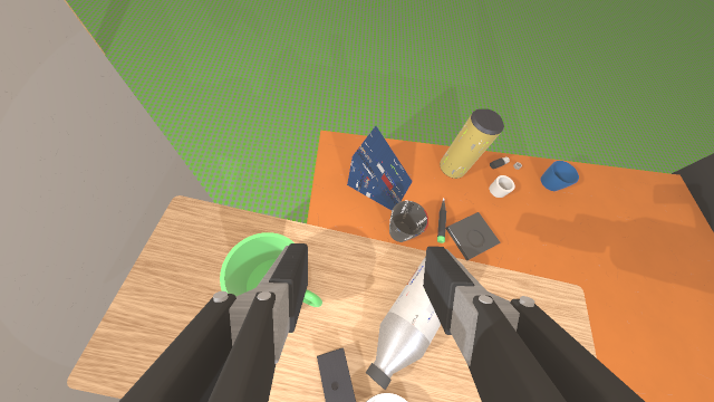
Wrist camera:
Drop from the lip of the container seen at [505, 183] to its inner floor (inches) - 0.9 inches
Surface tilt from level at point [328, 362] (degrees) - 0 deg
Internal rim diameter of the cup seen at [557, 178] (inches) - 1.9 inches
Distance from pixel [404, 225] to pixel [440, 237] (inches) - 2.4 inches
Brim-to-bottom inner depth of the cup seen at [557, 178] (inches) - 1.2 inches
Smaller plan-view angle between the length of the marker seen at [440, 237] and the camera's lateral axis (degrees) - 78 deg
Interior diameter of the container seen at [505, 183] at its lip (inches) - 1.1 inches
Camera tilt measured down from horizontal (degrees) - 62 deg
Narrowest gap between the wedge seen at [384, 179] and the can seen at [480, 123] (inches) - 2.6 inches
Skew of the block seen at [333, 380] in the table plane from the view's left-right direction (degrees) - 74 deg
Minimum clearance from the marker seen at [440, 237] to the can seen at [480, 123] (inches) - 2.0 inches
